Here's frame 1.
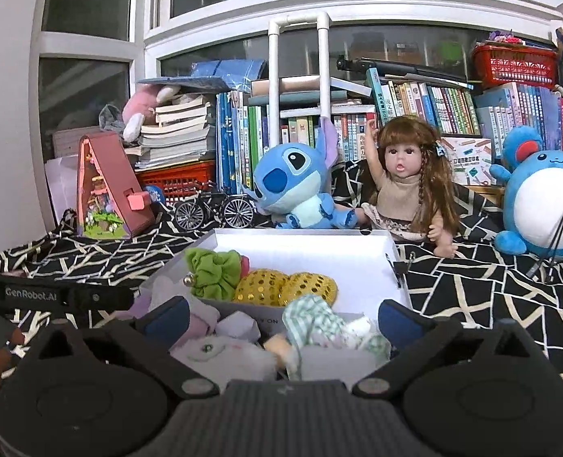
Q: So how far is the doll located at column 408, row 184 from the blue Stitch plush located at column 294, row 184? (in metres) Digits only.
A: 0.198
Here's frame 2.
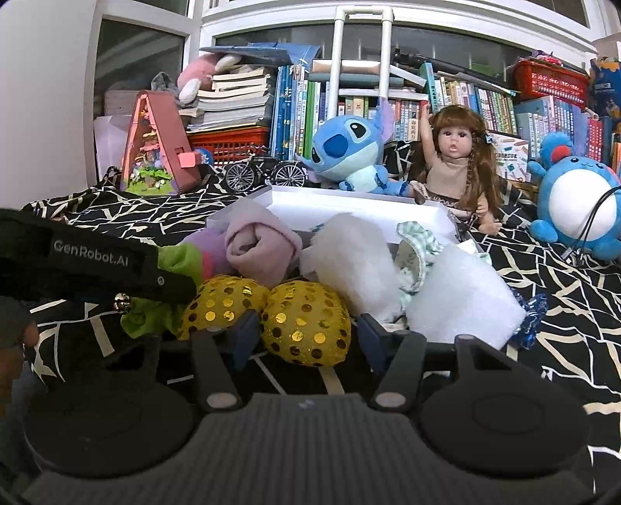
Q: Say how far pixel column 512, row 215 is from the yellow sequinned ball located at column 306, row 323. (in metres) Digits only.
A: 0.527
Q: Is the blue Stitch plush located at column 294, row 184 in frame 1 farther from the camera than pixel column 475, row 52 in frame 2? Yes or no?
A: no
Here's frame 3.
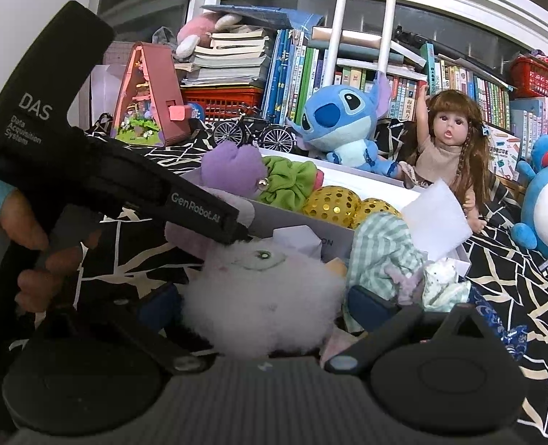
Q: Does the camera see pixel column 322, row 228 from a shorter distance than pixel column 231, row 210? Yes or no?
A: no
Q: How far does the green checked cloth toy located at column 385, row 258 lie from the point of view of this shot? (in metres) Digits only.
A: 0.146
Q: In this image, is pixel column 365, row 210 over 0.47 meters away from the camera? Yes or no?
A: no
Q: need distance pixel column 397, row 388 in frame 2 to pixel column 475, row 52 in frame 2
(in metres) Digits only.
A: 1.006
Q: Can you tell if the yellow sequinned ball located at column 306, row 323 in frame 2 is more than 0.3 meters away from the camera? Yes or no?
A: no
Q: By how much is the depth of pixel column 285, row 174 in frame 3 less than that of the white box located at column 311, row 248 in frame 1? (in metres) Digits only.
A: 0.191
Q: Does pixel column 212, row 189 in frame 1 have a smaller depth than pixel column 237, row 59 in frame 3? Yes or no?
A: no
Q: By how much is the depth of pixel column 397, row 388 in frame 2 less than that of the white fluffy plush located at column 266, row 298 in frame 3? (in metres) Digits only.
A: 0.069
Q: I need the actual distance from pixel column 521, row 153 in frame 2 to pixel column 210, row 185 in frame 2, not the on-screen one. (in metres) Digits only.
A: 0.737
